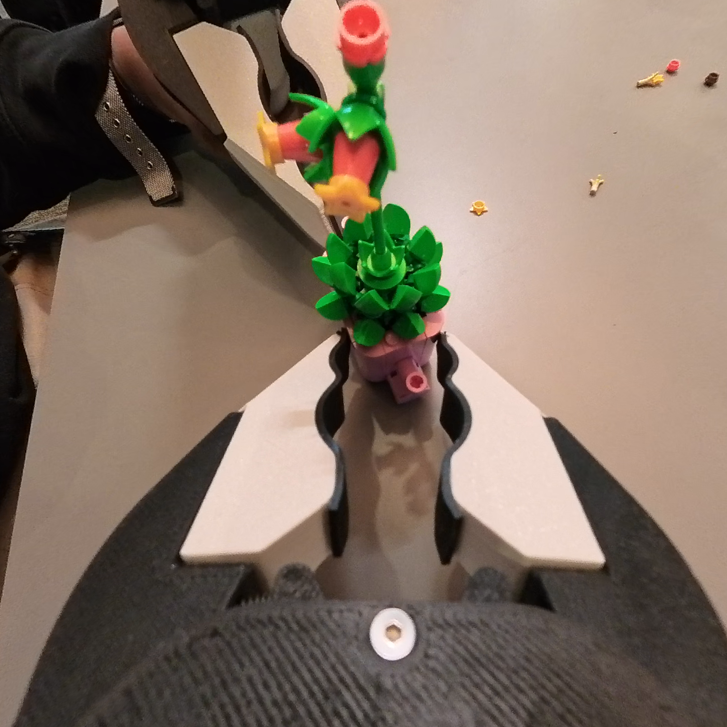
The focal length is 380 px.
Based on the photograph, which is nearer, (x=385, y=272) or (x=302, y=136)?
(x=302, y=136)

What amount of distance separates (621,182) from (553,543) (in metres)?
0.242

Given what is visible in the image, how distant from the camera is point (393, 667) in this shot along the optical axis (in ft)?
0.151

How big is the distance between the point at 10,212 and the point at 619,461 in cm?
39.0

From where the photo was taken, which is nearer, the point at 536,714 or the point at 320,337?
the point at 536,714

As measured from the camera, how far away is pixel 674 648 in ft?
0.157

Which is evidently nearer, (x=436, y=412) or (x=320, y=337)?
(x=436, y=412)

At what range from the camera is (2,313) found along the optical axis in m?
0.242

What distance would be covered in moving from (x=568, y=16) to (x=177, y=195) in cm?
34.1

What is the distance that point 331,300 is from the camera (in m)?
0.132

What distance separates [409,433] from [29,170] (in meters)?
0.290

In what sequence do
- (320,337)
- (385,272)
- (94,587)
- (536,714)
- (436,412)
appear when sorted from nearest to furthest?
(536,714) → (94,587) → (385,272) → (436,412) → (320,337)

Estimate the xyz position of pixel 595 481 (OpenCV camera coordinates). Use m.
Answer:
(0.047, 0.023, 0.072)

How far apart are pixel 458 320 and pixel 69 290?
0.223 metres

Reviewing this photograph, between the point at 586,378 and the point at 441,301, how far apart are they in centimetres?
8.8

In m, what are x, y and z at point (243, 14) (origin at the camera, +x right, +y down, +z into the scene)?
(-0.049, -0.145, 0.167)

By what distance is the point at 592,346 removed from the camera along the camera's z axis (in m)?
0.173

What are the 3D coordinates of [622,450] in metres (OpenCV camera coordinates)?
(0.109, 0.036, 0.150)

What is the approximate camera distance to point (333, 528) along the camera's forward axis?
7.2 cm

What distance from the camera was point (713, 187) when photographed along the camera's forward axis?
0.672ft

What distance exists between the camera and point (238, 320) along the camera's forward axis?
21.0 cm

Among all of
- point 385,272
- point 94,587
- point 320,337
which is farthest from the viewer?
point 320,337

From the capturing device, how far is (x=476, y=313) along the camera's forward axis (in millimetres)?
191
